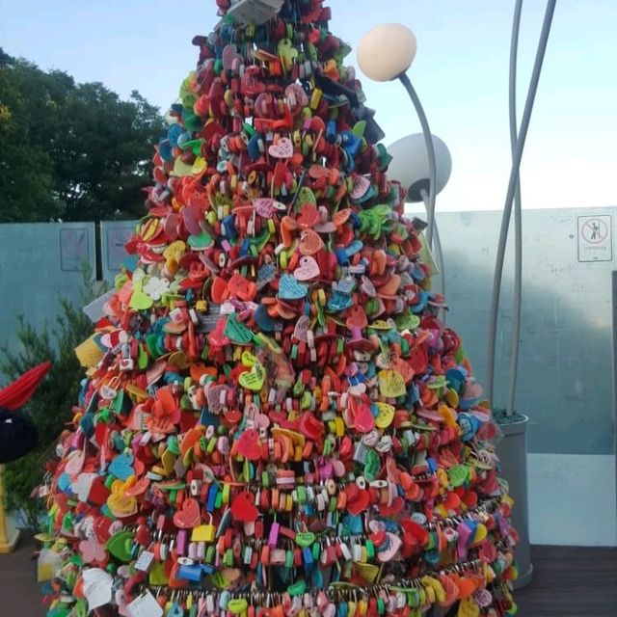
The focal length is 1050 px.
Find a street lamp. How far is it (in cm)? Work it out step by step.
Pixel: (389, 66)
Opposite edges: (380, 25), (430, 249)
Apparent size = √((430 - 380)² + (249 - 25)²) = 230 px
Real size ≈ 104.4 cm
Distance from the camera = focal length × real size / apparent size = 1050 × 104.4 / 230 = 476.6 cm
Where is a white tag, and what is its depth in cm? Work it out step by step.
Pixel: (97, 587)
Opposite edges: (94, 568), (99, 605)
Apparent size = √((99 - 94)² + (605 - 568)²) = 37 px
Real size ≈ 11.1 cm
Distance from the camera = focal length × real size / apparent size = 1050 × 11.1 / 37 = 315.0 cm
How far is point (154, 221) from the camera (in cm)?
325.2
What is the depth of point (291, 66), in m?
3.20
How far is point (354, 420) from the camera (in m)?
3.05
